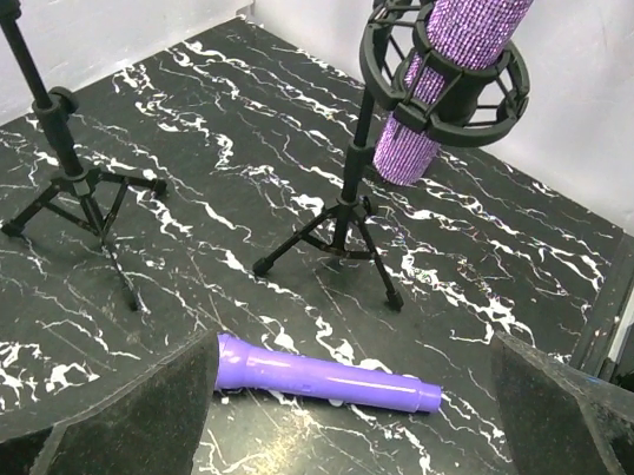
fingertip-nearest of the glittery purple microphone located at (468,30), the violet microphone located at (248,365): the glittery purple microphone
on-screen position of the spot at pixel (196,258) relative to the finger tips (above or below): above
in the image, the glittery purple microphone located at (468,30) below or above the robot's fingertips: above
